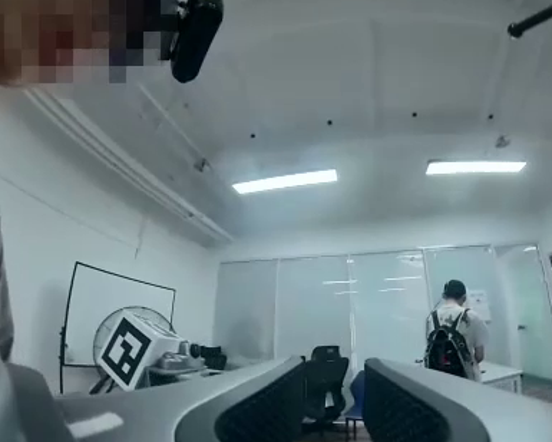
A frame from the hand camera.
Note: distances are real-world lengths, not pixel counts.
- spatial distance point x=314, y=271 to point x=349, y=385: 1.60 metres.
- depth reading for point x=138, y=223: 2.73 metres.
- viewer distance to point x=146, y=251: 2.76 metres.
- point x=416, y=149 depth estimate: 2.59 metres.
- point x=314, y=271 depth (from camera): 2.99 metres.
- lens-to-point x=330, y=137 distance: 2.81 metres.
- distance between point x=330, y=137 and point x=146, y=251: 2.79 metres.
